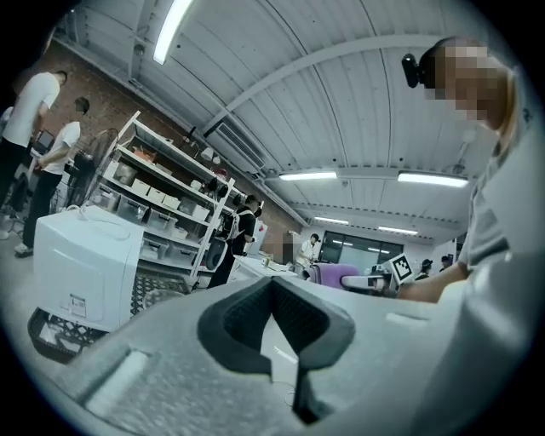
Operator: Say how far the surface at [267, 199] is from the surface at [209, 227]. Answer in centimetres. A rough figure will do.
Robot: 235
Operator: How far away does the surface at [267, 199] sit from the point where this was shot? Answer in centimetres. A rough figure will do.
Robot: 415
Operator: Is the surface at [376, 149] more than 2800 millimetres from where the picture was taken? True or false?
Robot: False.
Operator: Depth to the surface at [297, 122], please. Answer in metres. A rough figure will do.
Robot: 1.70
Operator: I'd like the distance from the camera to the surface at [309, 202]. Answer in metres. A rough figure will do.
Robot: 4.34
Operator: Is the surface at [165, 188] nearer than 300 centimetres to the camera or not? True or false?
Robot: True.
